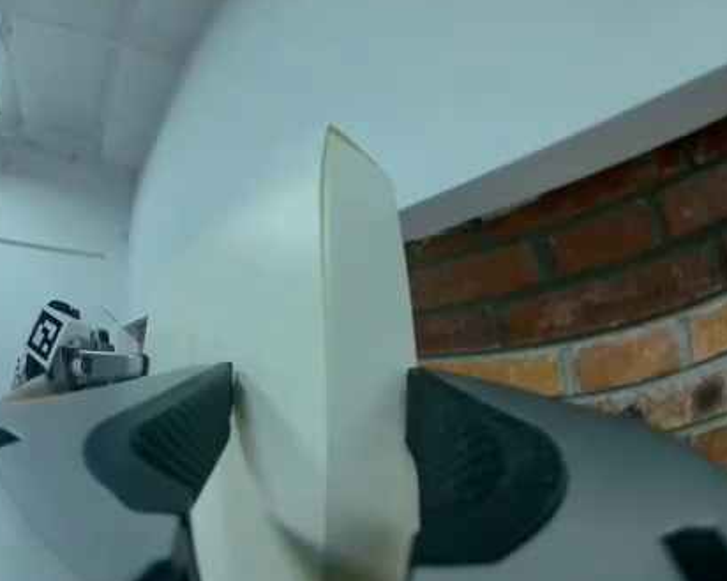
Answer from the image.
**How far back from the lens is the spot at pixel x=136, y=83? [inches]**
43.9 in

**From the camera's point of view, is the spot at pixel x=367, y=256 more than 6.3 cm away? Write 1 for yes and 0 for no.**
1

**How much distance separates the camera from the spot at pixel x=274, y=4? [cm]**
38.2 cm

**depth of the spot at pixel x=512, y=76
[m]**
0.147 m

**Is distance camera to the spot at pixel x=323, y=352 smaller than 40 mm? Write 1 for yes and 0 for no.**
0

